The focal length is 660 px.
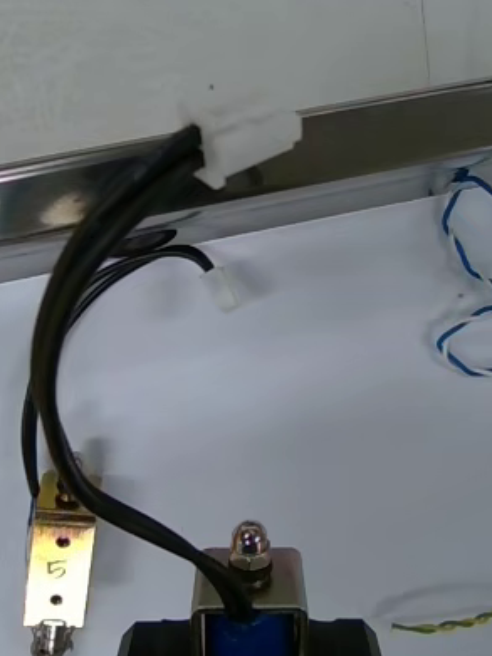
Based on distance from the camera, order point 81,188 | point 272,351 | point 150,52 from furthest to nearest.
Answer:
1. point 272,351
2. point 150,52
3. point 81,188

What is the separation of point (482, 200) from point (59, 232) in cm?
9.2

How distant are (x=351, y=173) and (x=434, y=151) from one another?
1.5 centimetres

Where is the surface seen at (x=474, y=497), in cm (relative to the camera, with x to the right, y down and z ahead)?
(5.9, 4.4, 17.0)

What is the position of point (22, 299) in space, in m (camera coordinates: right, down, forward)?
(-0.046, -0.006, 0.136)

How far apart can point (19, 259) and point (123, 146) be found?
0.104 feet

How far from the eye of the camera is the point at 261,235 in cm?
14.0

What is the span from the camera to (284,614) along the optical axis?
95 millimetres

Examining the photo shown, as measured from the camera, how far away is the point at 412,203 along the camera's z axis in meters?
0.143

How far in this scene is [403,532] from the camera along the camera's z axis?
0.170m

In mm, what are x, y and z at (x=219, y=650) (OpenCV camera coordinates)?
(-4, 46, 94)

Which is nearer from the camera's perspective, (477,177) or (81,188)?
(81,188)

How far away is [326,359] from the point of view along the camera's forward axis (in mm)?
151

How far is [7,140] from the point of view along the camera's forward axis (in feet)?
0.421

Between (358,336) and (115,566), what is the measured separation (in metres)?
0.080

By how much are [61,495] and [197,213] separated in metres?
0.068

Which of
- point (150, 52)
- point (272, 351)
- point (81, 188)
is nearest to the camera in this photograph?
point (81, 188)

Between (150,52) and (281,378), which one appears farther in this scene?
(281,378)

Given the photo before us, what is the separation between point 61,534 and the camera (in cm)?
13.7

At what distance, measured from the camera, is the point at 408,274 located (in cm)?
14.8

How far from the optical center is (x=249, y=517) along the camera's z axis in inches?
6.34

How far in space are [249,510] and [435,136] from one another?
0.097m

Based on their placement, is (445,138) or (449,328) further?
(449,328)
